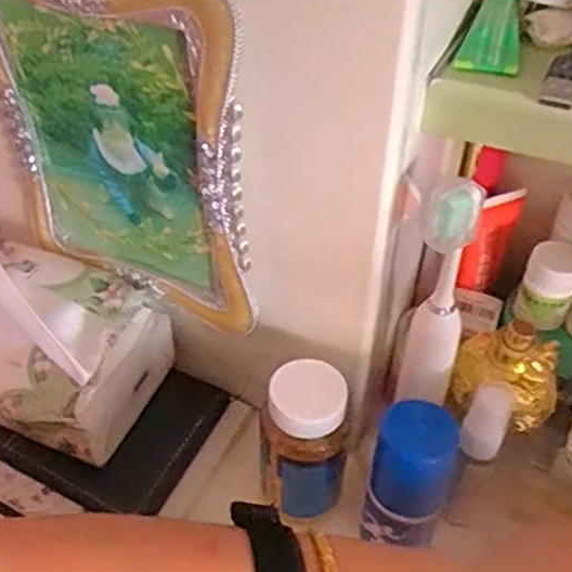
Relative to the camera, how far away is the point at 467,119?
296mm

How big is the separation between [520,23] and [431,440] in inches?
7.53

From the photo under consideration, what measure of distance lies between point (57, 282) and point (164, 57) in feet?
0.515

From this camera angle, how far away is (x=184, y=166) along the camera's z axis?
0.328m

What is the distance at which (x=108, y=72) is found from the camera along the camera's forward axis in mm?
307

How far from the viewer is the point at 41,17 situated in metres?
0.303

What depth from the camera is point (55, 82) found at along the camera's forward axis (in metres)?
0.330

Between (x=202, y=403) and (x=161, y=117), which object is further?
(x=202, y=403)

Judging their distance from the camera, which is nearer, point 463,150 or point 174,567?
point 174,567

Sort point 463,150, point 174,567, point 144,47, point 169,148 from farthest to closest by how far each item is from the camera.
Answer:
point 463,150 → point 169,148 → point 144,47 → point 174,567

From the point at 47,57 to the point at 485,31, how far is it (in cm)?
19.8

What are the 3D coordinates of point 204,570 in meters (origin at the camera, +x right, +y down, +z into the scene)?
(-0.031, 0.105, 0.258)

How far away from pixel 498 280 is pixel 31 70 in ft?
1.006

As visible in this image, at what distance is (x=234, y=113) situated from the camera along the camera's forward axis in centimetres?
28.7

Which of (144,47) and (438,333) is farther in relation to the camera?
(438,333)

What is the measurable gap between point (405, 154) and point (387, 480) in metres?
0.158

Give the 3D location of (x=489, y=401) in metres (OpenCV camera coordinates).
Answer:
(0.097, 0.056, 0.350)

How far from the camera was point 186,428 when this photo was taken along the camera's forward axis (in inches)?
17.58

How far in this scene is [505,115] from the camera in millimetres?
285

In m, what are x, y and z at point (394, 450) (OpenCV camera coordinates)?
(0.052, 0.079, 0.347)

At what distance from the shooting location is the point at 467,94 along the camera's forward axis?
28.8cm

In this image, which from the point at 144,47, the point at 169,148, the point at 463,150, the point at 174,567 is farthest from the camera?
the point at 463,150

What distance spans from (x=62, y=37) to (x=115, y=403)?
0.627 feet
